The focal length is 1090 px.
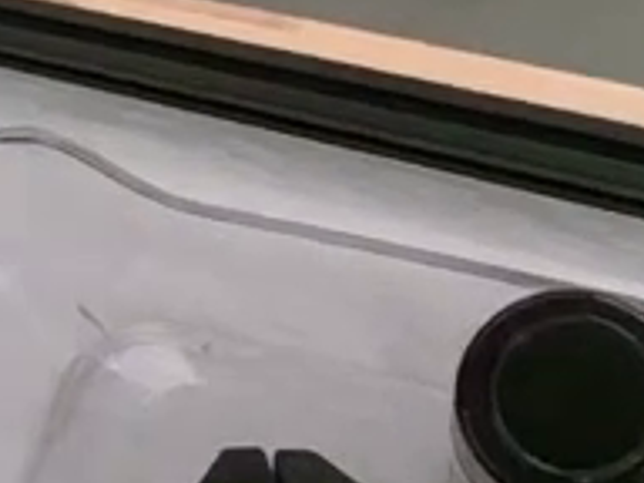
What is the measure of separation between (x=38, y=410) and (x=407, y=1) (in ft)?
3.625

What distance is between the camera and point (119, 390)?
33.8 centimetres

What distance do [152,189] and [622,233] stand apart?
0.148 meters

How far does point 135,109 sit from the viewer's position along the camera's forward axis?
377 mm

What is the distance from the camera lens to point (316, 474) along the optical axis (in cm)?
9.9

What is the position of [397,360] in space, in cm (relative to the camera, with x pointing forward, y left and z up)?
(33.3, -2.1, -3.6)

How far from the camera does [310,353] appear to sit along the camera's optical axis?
337 millimetres

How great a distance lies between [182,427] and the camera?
1.086 ft

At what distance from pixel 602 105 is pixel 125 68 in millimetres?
155

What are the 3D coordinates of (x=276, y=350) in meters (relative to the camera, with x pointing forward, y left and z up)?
(0.338, 0.015, -0.034)

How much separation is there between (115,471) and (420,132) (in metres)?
0.142

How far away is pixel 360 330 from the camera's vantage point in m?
0.338

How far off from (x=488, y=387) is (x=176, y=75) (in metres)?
0.195

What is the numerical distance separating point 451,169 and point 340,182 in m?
0.035

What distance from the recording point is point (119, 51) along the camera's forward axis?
0.379 metres

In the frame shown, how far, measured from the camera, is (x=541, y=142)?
0.346 meters

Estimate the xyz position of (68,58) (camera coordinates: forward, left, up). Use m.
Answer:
(0.381, 0.090, 0.064)

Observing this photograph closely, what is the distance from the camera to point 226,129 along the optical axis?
0.371 m
